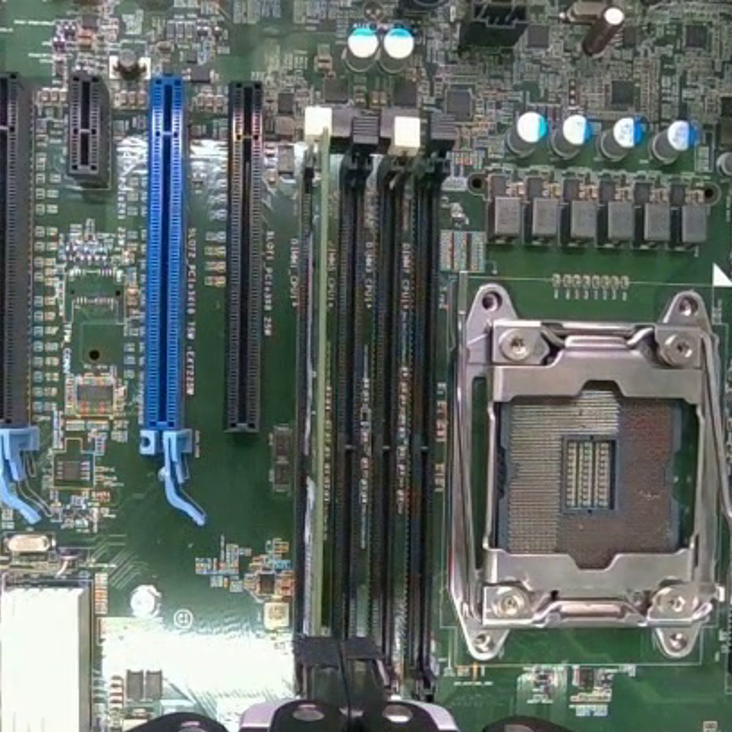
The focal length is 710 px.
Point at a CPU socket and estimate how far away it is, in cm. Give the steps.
Pixel: (591, 503)
Opposite edges: (594, 323), (594, 627)
Apparent size = 627 - 323 = 304 px
Real size: about 8.4 cm
Depth = focal length * real size / apparent size = 710 * 8.4 / 304 = 19.6 cm
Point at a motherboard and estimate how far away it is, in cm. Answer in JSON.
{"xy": [189, 339], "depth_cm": 19.2}
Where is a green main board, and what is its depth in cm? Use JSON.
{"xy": [221, 636], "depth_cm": 19.4}
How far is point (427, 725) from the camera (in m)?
0.105
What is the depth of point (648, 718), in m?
0.201
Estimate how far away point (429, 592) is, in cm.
19.4
